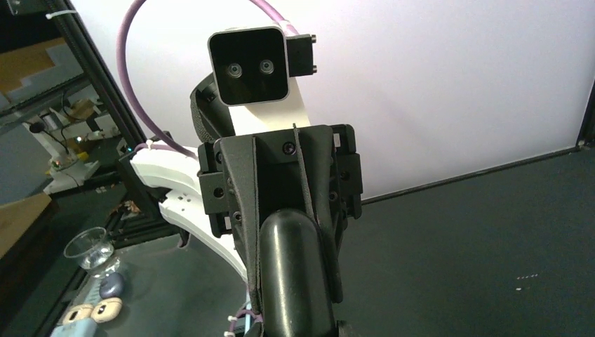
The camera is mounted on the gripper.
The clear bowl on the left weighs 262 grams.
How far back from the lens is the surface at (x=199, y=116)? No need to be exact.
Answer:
about 236 mm
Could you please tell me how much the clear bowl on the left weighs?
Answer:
The clear bowl on the left weighs 262 grams.
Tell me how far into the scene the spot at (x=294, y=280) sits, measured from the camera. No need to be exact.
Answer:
about 104 mm
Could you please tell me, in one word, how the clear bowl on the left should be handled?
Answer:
Gently
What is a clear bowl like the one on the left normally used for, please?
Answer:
It is normally used for holding food or other small items.
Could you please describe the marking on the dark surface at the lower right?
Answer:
Small, pale specks or dashes
